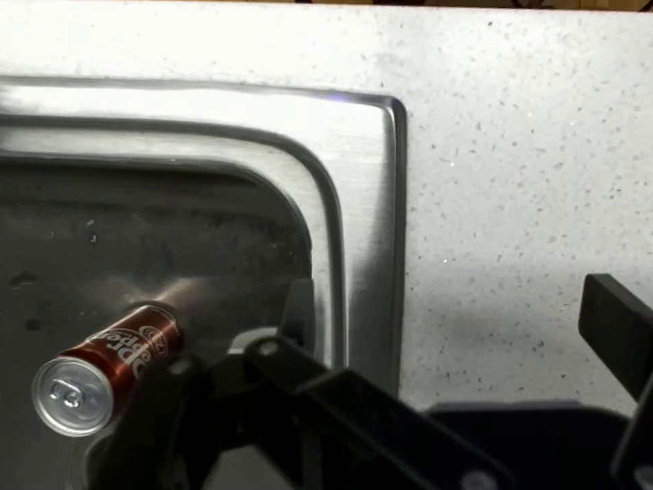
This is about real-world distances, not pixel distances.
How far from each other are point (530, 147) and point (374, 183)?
0.080 m

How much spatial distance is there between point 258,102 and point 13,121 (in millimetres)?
134

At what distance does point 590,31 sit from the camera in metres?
0.229

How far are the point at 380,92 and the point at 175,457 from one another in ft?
0.665

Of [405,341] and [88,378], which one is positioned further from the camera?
[88,378]

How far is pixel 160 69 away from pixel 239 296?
0.653ft

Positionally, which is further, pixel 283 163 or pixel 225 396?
pixel 283 163

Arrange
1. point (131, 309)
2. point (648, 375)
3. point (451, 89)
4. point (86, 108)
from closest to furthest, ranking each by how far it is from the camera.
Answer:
point (648, 375) < point (451, 89) < point (86, 108) < point (131, 309)

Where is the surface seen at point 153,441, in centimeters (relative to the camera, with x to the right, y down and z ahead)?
(-2.9, 3.3, 8.7)

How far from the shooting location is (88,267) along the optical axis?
422 mm

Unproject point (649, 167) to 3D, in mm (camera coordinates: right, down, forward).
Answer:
(159, -38, 236)

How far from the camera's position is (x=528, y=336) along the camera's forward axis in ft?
0.844

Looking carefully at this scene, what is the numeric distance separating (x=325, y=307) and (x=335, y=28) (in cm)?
14.3

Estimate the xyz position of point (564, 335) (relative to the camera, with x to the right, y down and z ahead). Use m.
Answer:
(0.125, 0.048, 0.255)

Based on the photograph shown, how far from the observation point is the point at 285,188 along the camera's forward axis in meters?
0.265

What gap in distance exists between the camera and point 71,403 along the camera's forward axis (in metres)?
0.326

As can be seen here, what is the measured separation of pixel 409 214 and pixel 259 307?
19.3 cm

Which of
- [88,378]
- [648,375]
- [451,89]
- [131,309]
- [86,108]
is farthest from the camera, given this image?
[131,309]

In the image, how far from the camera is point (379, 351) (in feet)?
0.874

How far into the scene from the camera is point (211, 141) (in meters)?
0.264

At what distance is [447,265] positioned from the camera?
10.10 inches

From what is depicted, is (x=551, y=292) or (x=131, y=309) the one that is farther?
(x=131, y=309)

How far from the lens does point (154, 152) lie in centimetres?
27.0
